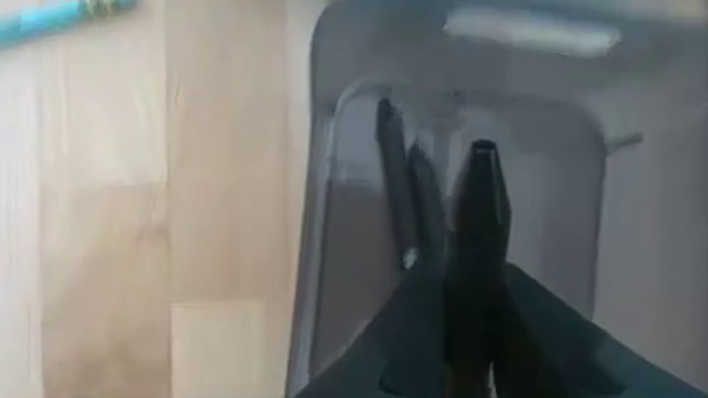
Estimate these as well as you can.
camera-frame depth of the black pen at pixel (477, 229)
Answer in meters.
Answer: 0.086
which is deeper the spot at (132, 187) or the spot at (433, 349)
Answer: spot at (132, 187)
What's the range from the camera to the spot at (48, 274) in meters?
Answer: 0.215
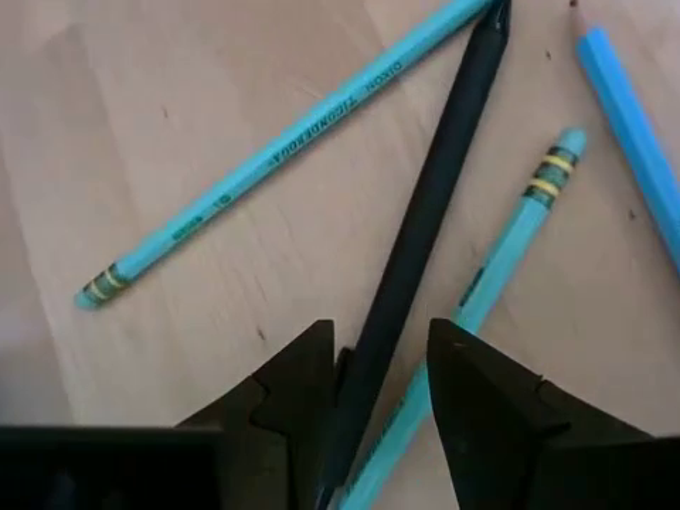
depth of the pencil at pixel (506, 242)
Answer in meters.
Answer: 0.116
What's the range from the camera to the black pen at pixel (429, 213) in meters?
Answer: 0.121
